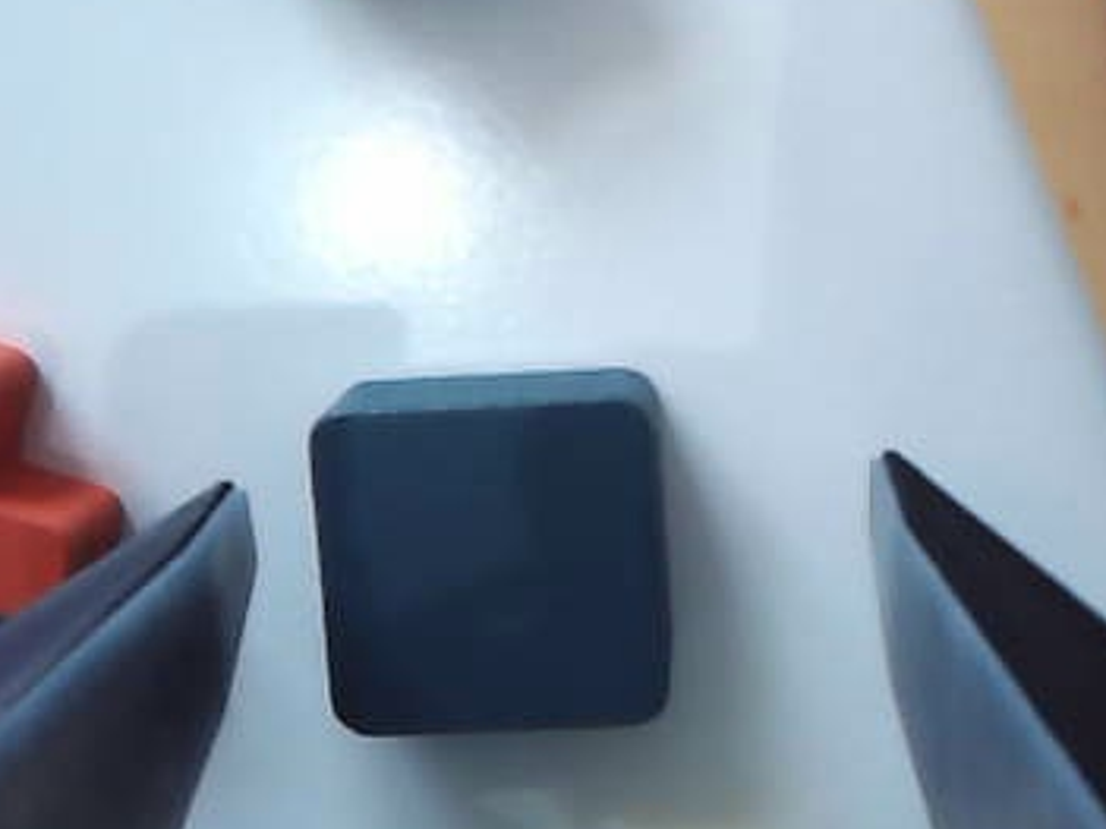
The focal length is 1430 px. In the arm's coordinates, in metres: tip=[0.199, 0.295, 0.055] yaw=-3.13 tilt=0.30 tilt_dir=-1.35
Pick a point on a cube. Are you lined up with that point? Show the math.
Cube: at (493, 546)
Spot straight below the gripper: (555, 509)
Error right in the picture ≈ -0.005 m
Error up in the picture ≈ -0.003 m
Picture right, in the arm's axes = (cos(yaw), sin(yaw)) = (cos(-3.13), sin(-3.13)) = (-1.000, -0.012)
Picture up, in the arm's axes = (-sin(yaw), cos(yaw)) = (0.012, -1.000)
Move = error right × picture right + error up × picture up = -0.005 × (-1.000, -0.012) + (-0.003) × (0.012, -1.000) = (0.005, 0.003) m
Target = tip + move = (0.199, 0.295) + (0.005, 0.003) = (0.204, 0.298) m
Distance to move = √(0.005² + 0.003²) = 0.006 m
Lined up (within 0.02 m)? 0.006 < 0.02, so yes
